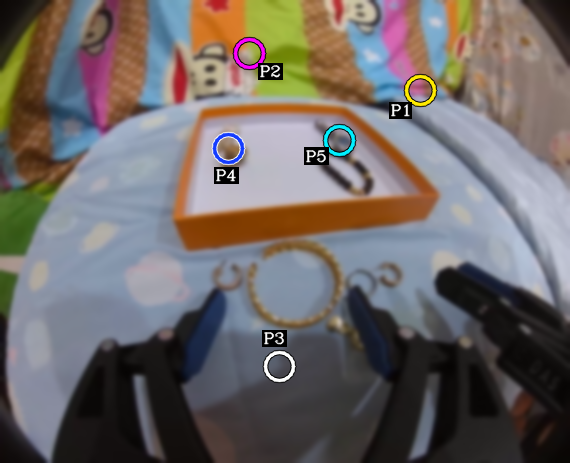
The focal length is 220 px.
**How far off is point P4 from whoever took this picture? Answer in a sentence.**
I'd say 199 mm.

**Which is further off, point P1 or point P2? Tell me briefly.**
Looks like point P1.

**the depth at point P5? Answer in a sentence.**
I'd say 240 mm.

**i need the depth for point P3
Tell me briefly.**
Around 100 mm.

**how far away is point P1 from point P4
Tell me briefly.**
Best guess: 665 mm.

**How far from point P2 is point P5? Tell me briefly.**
Looks like 351 mm.

